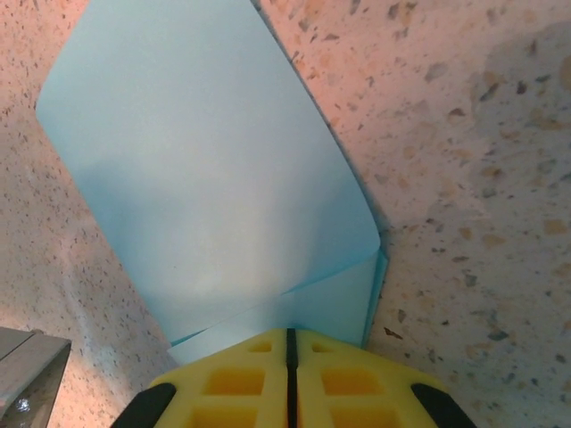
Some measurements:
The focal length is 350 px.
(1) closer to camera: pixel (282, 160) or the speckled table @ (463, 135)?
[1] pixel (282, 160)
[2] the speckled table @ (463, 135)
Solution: [2] the speckled table @ (463, 135)
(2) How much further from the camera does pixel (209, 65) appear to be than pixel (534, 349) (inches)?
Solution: 1.0 in.
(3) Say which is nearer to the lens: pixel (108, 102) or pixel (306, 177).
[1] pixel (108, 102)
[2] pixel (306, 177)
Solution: [2] pixel (306, 177)
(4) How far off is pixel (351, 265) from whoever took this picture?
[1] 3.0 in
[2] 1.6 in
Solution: [1] 3.0 in
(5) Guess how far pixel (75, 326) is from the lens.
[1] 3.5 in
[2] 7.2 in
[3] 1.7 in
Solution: [2] 7.2 in
